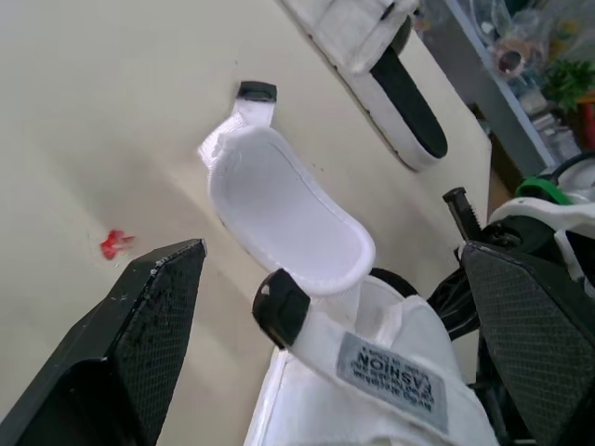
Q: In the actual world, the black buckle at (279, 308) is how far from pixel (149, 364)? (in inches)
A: About 1.6 inches.
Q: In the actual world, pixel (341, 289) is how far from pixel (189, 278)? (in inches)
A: About 2.5 inches.
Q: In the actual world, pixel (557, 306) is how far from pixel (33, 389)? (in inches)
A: About 3.5 inches.
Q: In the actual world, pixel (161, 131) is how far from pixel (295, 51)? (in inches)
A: About 5.8 inches.
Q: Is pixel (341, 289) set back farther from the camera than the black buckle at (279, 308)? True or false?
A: True.
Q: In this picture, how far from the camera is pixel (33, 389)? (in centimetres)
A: Estimated at 5.5 centimetres.
